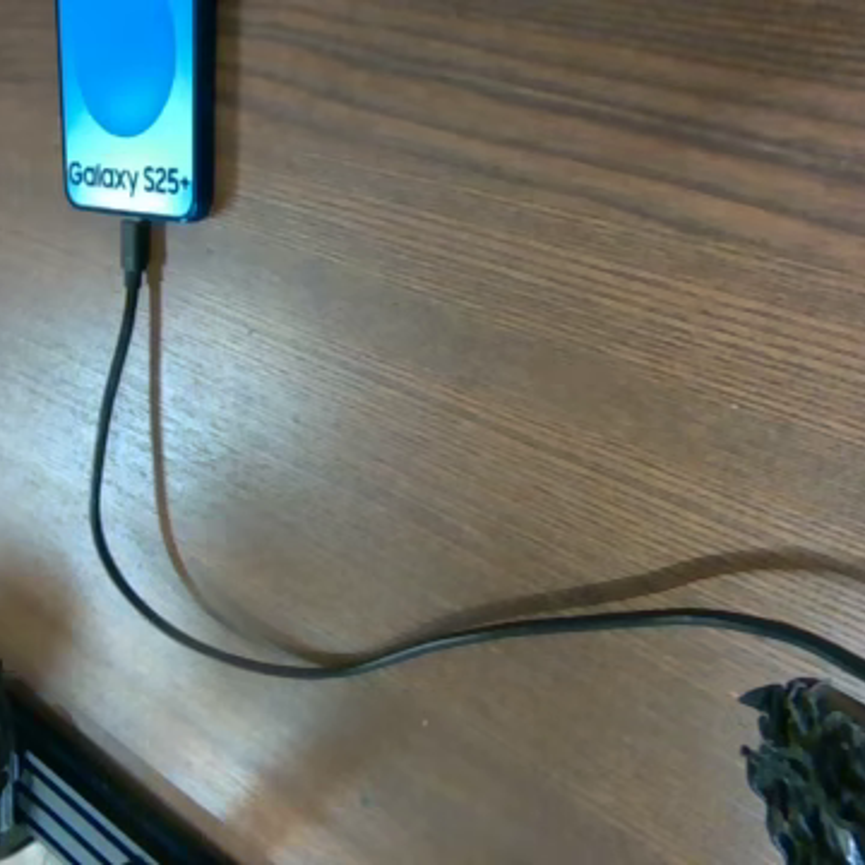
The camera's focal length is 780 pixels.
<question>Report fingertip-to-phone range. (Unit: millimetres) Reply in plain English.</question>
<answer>From the fingertips, the distance to the phone comes to 254 millimeters.</answer>
